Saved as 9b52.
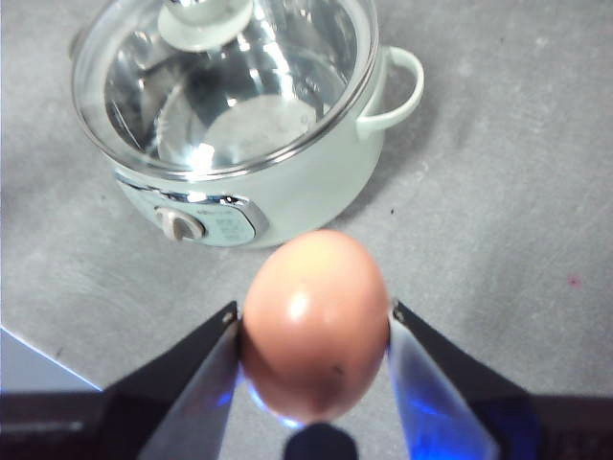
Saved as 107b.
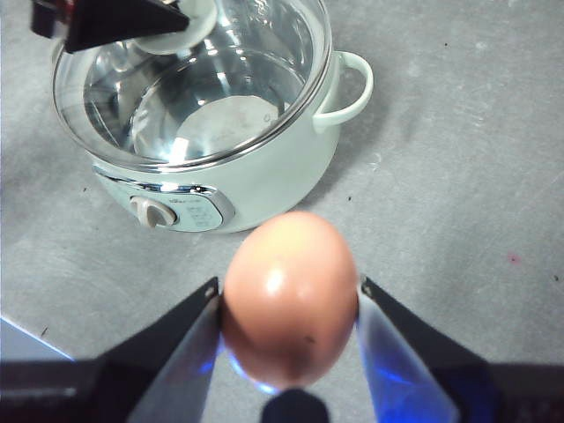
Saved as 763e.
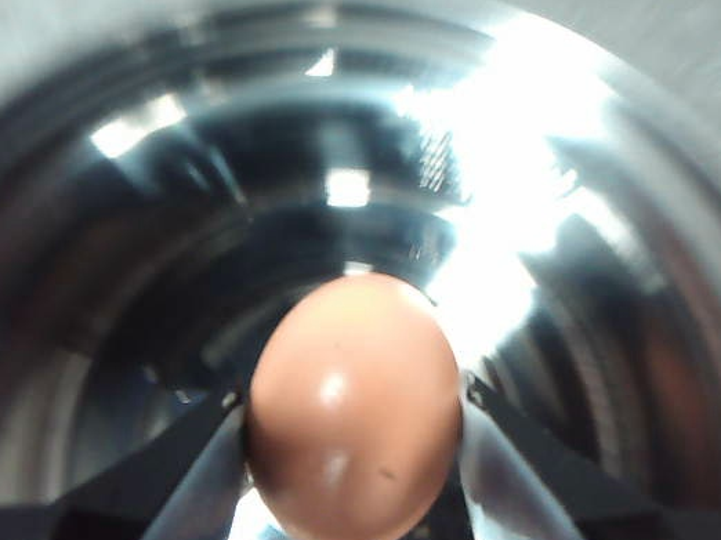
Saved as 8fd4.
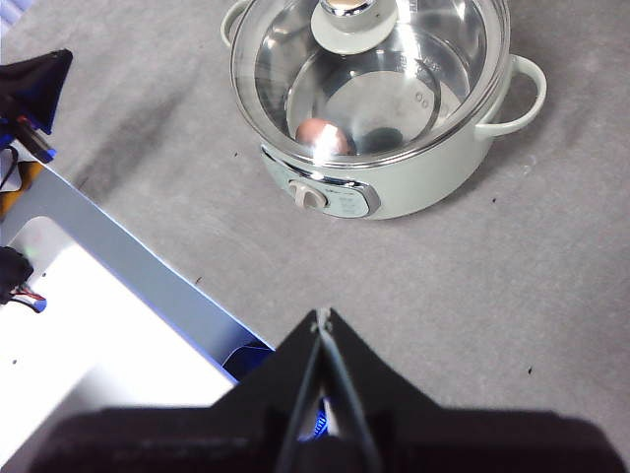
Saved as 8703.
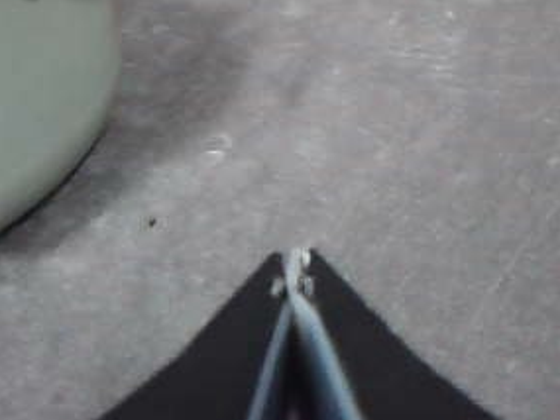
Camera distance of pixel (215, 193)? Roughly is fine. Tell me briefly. Pixel (215, 193) lies at roughly 36 cm from the camera.
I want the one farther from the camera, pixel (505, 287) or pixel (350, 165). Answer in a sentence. When pixel (505, 287) and pixel (350, 165) are compared by camera distance, the farther is pixel (350, 165).
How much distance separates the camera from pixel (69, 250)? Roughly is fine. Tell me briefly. The picture puts pixel (69, 250) at a depth of 34 cm.
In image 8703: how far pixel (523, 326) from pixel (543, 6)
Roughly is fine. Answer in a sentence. The vector from pixel (523, 326) to pixel (543, 6) has a length of 23 cm.
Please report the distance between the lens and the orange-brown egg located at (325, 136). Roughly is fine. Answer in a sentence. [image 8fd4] The depth of the orange-brown egg located at (325, 136) is 45 cm.
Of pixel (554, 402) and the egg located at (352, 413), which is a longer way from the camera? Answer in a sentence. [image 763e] Of the two, pixel (554, 402) and the egg located at (352, 413), the farther is pixel (554, 402).
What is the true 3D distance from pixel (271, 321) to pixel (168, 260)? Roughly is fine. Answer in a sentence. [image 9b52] The segment joining pixel (271, 321) and pixel (168, 260) has a length of 34 cm.
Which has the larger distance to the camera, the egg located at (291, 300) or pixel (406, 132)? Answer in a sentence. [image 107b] Given the egg located at (291, 300) and pixel (406, 132), the farther one from the lens is pixel (406, 132).
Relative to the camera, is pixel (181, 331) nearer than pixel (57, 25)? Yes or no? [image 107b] Yes
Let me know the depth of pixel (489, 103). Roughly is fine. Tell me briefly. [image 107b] Pixel (489, 103) lies at roughly 45 cm from the camera.
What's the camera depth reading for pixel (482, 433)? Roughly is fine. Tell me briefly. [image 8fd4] The depth of pixel (482, 433) is 5 cm.
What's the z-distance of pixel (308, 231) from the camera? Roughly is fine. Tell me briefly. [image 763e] Pixel (308, 231) appears at a camera distance of 24 cm.
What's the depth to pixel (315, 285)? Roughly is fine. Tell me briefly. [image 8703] The distance between the lens and pixel (315, 285) is 12 cm.
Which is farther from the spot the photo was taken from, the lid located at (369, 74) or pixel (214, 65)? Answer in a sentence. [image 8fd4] Of the lid located at (369, 74) and pixel (214, 65), the one farther from the camera is pixel (214, 65).
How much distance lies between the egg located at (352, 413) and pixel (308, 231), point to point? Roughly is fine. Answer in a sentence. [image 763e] The 3D distance between the egg located at (352, 413) and pixel (308, 231) comes to 15 cm.
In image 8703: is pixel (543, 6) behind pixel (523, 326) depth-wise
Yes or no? Yes
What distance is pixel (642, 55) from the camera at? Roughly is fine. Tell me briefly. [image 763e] Pixel (642, 55) is at a depth of 32 cm.
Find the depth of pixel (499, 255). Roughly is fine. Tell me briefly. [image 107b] Looking through the camera, pixel (499, 255) is about 37 cm away.
